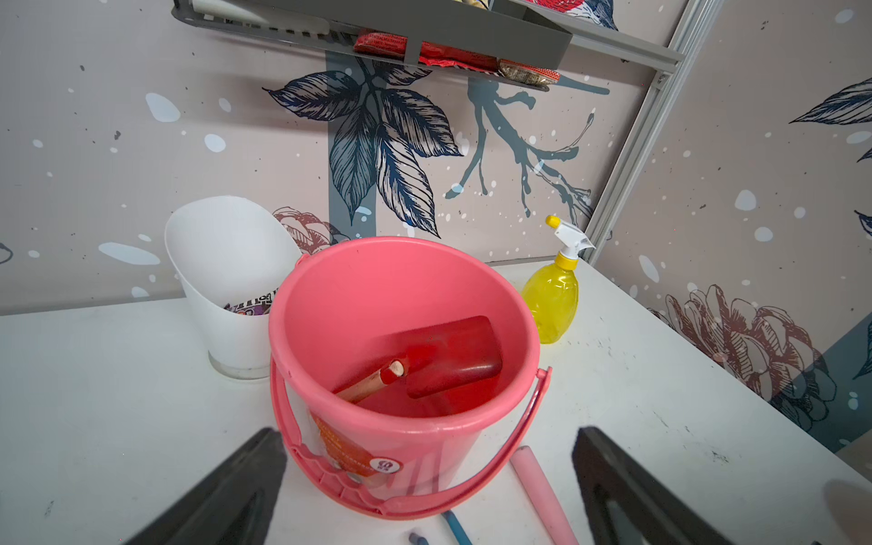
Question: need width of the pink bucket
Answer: About 22.0 centimeters, judging by the image.

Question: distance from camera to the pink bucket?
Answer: Maybe 29.8 centimeters.

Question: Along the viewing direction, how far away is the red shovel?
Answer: 28.6 centimeters from the camera.

